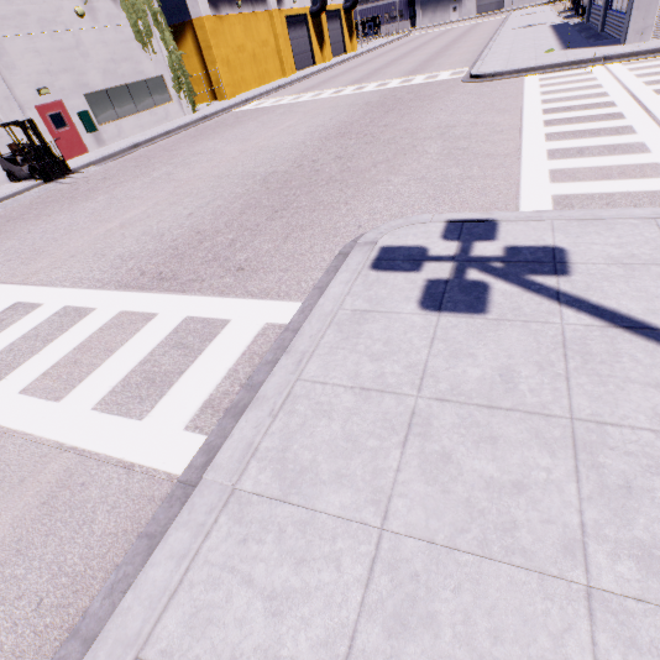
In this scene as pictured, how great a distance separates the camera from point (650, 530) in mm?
2427

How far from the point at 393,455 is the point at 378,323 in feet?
5.86

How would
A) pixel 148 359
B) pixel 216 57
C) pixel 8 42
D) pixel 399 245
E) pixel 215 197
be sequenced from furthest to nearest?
pixel 216 57 → pixel 8 42 → pixel 215 197 → pixel 399 245 → pixel 148 359

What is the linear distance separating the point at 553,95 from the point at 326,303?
43.6 ft

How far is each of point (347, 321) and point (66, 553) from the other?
341 cm

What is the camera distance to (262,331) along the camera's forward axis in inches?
213

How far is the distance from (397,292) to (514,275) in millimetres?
1466

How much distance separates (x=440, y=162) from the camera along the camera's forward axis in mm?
9653

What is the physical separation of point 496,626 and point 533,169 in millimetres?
8462

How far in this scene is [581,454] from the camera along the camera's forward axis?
114 inches

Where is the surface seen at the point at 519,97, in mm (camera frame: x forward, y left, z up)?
(13745, -6778, 8309)

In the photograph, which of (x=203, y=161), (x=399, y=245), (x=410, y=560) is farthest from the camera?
(x=203, y=161)

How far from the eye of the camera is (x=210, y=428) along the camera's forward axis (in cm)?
421

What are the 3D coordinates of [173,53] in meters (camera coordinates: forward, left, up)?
(24.26, 9.53, 16.92)

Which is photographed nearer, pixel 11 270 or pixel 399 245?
pixel 399 245

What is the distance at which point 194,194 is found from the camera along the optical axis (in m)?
11.5

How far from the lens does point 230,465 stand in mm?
3434

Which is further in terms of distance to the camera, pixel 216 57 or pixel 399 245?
pixel 216 57

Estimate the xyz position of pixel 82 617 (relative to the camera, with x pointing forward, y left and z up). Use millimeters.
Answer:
(2944, 1779, -2068)

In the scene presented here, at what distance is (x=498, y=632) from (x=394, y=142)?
40.3 ft

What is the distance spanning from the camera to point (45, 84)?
1827 centimetres

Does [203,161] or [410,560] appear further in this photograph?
[203,161]

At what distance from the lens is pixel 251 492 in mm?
3214
